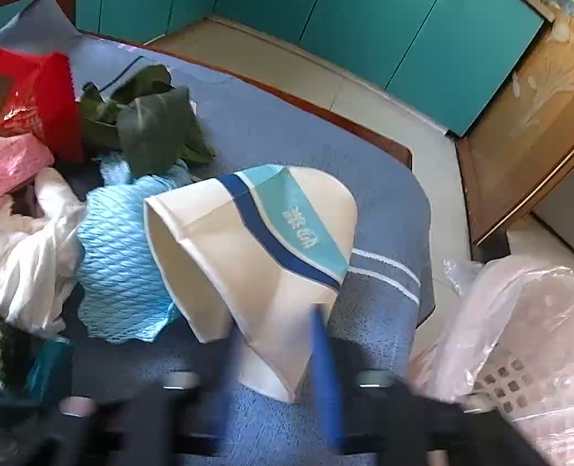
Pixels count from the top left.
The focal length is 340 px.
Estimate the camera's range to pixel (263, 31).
124.1 cm
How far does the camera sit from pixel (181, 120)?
13.9 cm
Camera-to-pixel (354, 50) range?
120.7 cm
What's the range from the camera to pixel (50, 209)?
10.1 cm
